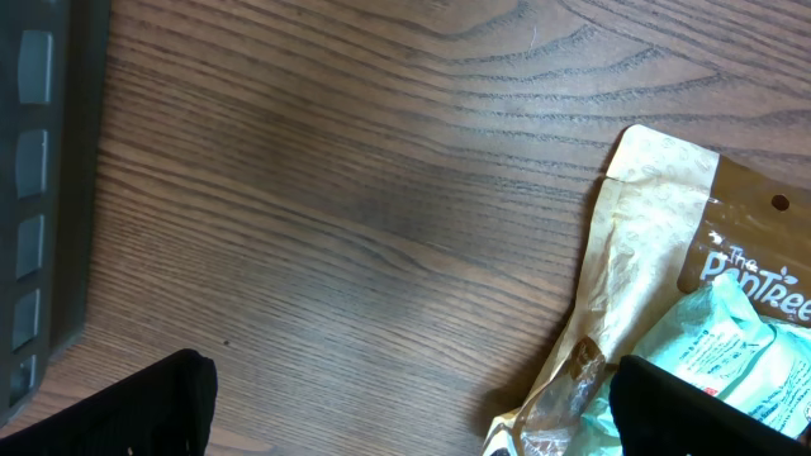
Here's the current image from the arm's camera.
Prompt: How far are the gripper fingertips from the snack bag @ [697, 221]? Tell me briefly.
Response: From the end effector fingertips to the snack bag @ [697, 221] it is 169 mm.

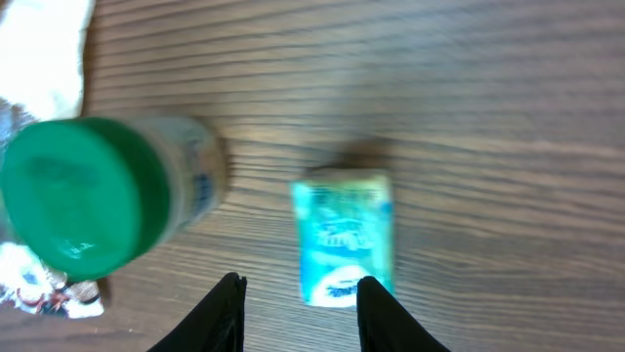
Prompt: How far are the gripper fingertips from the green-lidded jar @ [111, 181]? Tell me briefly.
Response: From the end effector fingertips to the green-lidded jar @ [111, 181] it is 83 mm.

